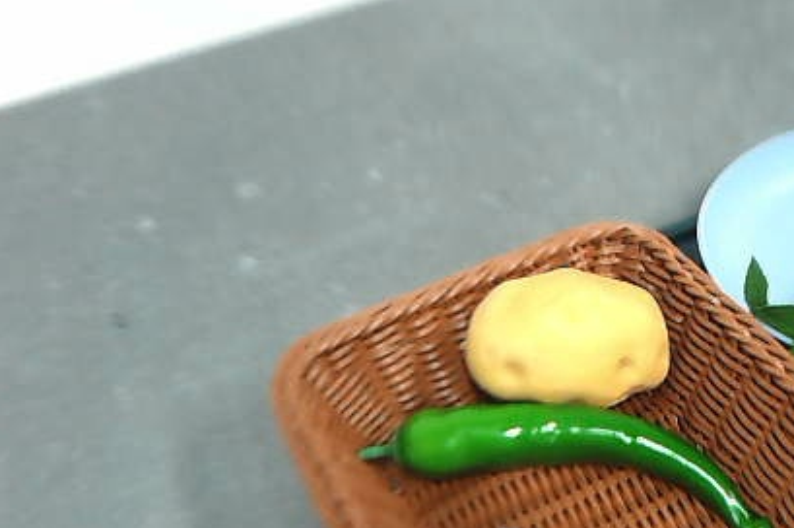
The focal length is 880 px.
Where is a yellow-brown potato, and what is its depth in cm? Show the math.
Pixel: (556, 336)
Edge pixels: (469, 328), (668, 343)
Size in the image = sqrt((668 - 469)**2 + (343 - 328)**2) = 200 px
Actual size ~ 8.7 cm
Depth = focal length * actual size / size in the image = 880 * 8.7 / 200 = 38.3 cm
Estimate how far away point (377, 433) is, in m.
0.399
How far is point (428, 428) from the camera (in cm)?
37.5
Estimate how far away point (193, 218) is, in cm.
54.9
